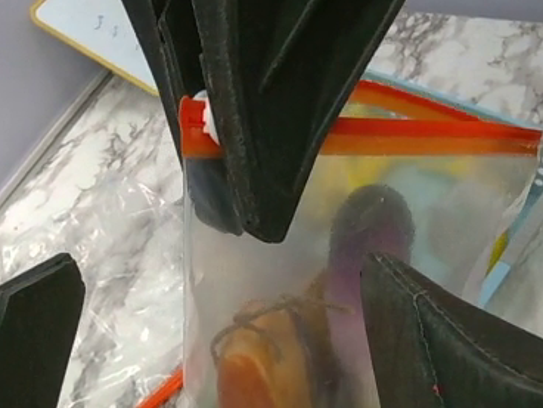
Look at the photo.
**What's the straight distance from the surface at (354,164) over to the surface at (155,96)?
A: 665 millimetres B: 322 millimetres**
A

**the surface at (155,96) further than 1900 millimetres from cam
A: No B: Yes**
A

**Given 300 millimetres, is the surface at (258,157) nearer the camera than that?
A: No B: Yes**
B

